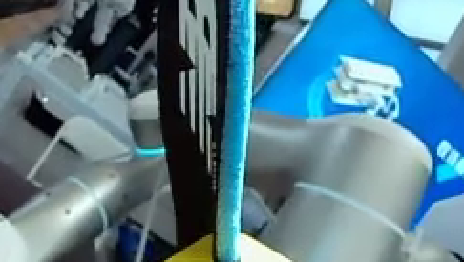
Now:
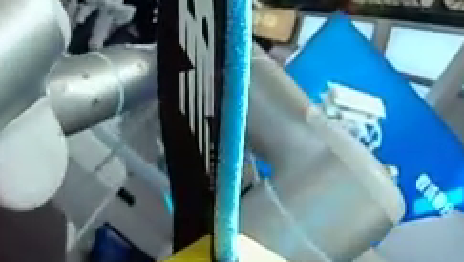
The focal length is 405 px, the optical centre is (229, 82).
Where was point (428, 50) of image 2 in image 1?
[434, 13]
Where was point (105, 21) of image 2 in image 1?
[106, 15]
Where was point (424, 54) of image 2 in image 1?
[431, 17]
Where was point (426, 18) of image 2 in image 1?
out of view
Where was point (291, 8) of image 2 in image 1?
out of view
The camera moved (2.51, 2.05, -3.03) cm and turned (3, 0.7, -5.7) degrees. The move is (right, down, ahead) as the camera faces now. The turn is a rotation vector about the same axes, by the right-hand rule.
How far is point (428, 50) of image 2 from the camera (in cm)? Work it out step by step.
Same point in image 1: (434, 13)
Lens distortion: too large to triangulate
Estimated depth ≈ 312.9 cm
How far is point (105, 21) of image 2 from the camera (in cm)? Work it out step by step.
Same point in image 1: (106, 15)
Lens distortion: too large to triangulate
Estimated depth ≈ 329.9 cm
